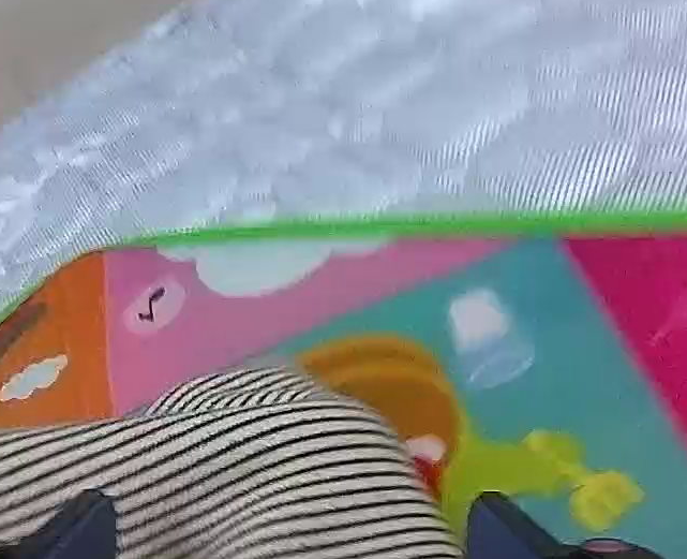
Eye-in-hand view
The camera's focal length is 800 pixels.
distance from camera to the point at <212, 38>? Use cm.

54.5 centimeters.

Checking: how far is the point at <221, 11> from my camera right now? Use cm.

56.9 centimeters.

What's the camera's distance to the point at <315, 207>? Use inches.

14.4 inches.

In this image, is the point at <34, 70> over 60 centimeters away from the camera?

Yep.

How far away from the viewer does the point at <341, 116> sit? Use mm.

418 millimeters.

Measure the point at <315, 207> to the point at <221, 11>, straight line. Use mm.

272 millimeters.

